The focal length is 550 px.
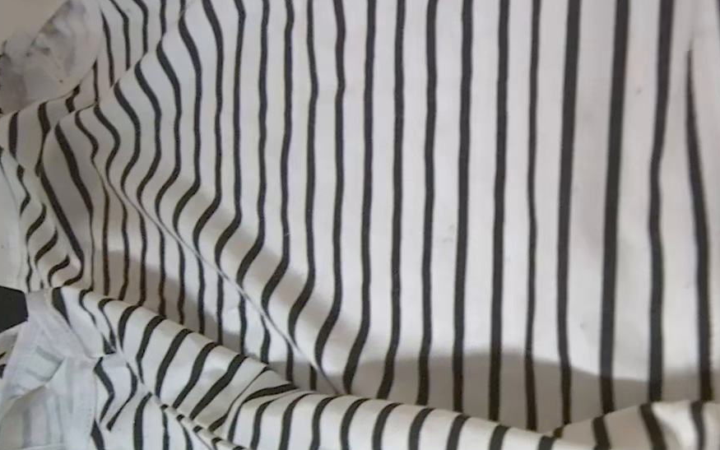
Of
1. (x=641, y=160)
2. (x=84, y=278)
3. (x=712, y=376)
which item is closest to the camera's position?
(x=712, y=376)

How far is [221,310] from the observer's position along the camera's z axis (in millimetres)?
348

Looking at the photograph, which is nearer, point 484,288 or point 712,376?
point 712,376

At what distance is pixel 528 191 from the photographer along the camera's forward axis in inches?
8.59

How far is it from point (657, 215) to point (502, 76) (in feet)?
0.28

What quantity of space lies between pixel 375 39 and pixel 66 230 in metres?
0.28

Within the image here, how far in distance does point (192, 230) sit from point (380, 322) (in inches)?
5.65

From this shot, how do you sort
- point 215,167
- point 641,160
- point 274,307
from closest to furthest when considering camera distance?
point 641,160
point 274,307
point 215,167

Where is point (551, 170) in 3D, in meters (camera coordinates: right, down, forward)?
(0.075, -0.021, 0.211)

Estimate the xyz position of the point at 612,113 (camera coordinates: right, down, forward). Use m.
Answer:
(0.093, -0.040, 0.195)

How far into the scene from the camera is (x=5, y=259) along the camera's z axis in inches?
20.64

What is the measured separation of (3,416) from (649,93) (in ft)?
1.72

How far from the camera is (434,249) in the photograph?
248mm

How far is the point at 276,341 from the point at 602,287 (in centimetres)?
18.3

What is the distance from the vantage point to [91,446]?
43.5 centimetres

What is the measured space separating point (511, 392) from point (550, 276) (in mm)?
49

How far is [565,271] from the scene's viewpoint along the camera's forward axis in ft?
0.67

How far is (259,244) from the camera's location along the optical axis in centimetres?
32.9

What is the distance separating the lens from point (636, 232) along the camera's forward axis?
18.5 centimetres

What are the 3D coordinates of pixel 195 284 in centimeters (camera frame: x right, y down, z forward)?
(-8.7, 3.4, 36.5)

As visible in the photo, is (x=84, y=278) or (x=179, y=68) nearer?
(x=179, y=68)

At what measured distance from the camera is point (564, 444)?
178 mm

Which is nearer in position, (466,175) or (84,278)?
(466,175)
